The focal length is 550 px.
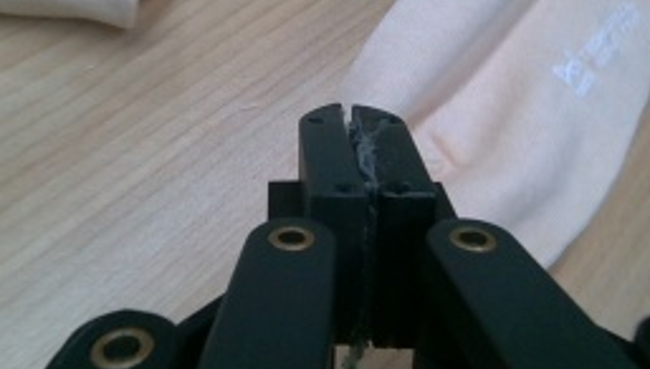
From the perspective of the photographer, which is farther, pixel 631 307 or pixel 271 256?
pixel 631 307

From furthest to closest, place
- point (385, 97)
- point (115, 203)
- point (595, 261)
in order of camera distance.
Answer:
point (595, 261) > point (115, 203) > point (385, 97)

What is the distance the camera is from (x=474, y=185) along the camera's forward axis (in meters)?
0.111

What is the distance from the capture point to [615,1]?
157 mm

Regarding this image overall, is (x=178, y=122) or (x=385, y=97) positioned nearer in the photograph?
(x=385, y=97)

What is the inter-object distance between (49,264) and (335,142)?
7.5cm

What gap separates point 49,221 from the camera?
12.6 cm

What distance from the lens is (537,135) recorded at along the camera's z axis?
119mm

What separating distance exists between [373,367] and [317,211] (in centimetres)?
5.5

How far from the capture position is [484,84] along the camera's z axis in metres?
0.126

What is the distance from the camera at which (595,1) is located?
0.153 meters

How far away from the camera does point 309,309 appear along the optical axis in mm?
61

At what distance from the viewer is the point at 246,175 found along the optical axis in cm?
14.3

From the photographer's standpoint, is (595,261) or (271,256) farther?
(595,261)

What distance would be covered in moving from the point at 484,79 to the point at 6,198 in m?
0.115

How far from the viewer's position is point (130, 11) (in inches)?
5.56

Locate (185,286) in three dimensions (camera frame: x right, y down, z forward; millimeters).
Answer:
(-32, 24, 127)

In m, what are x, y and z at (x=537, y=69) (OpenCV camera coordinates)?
(0.050, -0.027, 0.130)

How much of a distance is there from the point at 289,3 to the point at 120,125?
0.068 m

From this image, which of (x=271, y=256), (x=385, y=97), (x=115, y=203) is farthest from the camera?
(x=115, y=203)

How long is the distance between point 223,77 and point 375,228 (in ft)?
0.290

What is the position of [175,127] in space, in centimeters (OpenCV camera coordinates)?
(-4.0, -1.5, 14.4)

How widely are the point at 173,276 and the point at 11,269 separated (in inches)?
1.41
